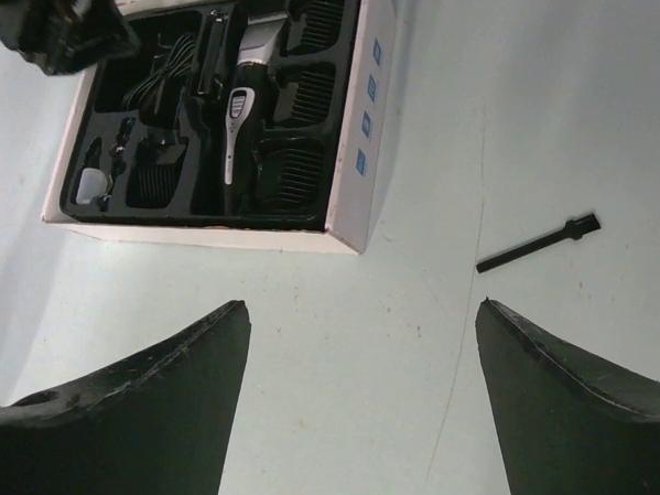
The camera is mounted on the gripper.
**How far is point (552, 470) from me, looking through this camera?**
8.8 cm

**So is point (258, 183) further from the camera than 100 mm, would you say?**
yep

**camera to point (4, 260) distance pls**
51.7 cm

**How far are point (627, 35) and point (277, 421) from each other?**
36.0 cm

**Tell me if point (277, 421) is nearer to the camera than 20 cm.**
nope

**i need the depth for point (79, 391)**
8.1 cm

